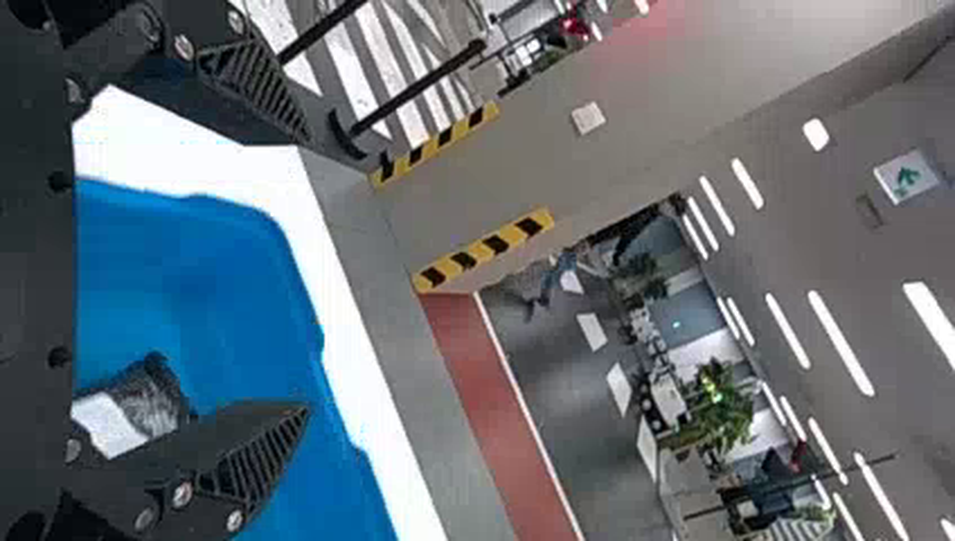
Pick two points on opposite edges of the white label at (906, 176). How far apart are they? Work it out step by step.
Physical size ≈ 23.0 cm
Endpoints: (897, 157), (916, 196)
Size in pixels = √((916 − 897)² + (196 − 157)²) = 43 px
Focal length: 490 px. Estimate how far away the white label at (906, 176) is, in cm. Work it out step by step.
Distance from the camera = focal length × physical size / size in pixels = 490 × 23.0 / 43 = 262.1 cm
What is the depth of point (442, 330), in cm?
274.1
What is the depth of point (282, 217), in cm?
54.1
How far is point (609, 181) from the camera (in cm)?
225.4
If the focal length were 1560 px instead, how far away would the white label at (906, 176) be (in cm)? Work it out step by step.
Distance from the camera = focal length × physical size / size in pixels = 1560 × 23.0 / 43 = 834.4 cm
